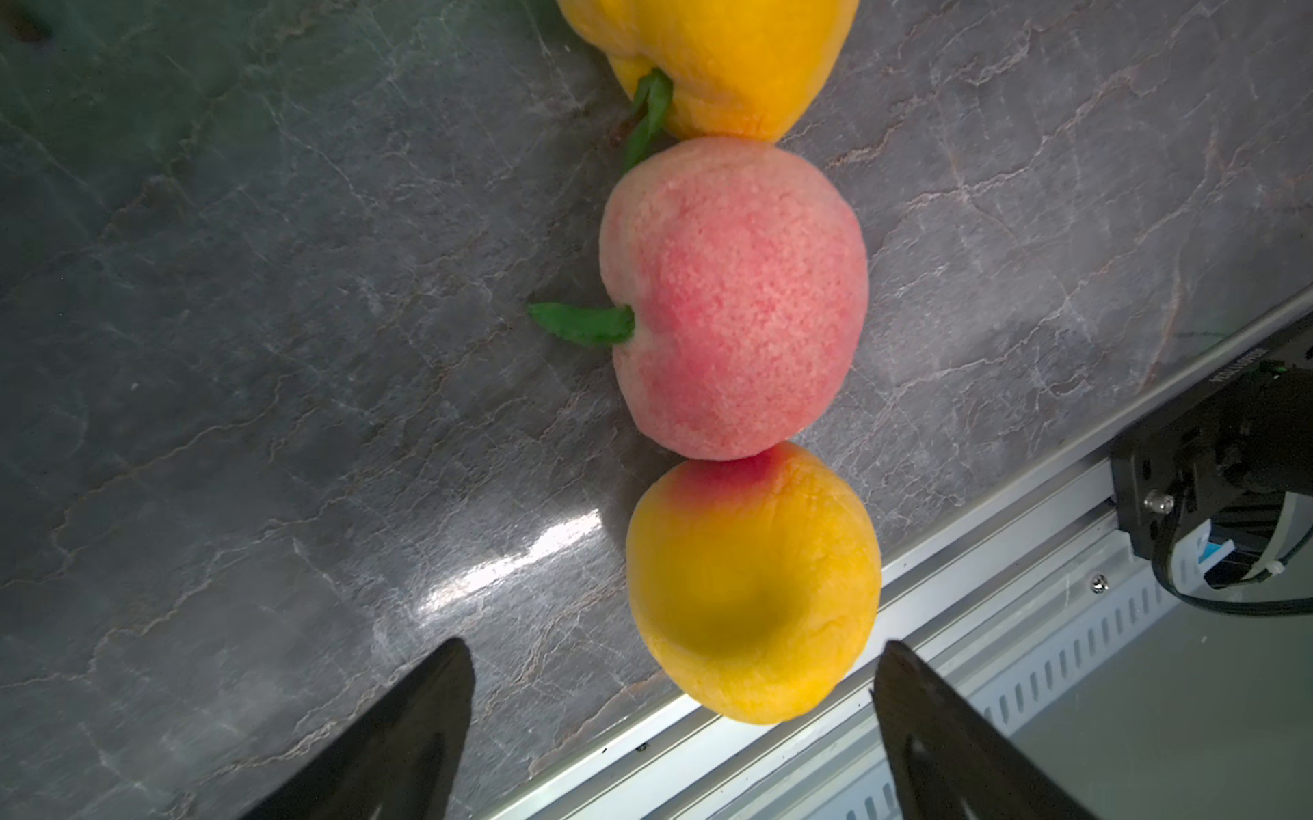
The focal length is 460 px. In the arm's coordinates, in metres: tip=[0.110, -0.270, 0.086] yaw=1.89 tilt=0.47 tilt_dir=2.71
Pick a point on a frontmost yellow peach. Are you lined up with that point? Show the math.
Frontmost yellow peach: pixel (753, 581)
Spot straight below the gripper: (625, 580)
Gap right in the picture ≈ 0.027 m
Gap up in the picture ≈ 0.007 m
Picture right, in the arm's axes = (cos(yaw), sin(yaw)) = (cos(1.89), sin(1.89)) = (-0.314, 0.949)
Picture up, in the arm's axes = (-sin(yaw), cos(yaw)) = (-0.949, -0.314)
Move = gap right × picture right + gap up × picture up = 0.027 × (-0.314, 0.949) + 0.007 × (-0.949, -0.314) = (-0.015, 0.023) m
Goal = tip + move = (0.110, -0.270) + (-0.015, 0.023) = (0.095, -0.247) m
Distance to move = √((-0.015)² + 0.023²) = 0.027 m
Lined up (within 0.02 m)? 0.027 ≥ 0.02, so no
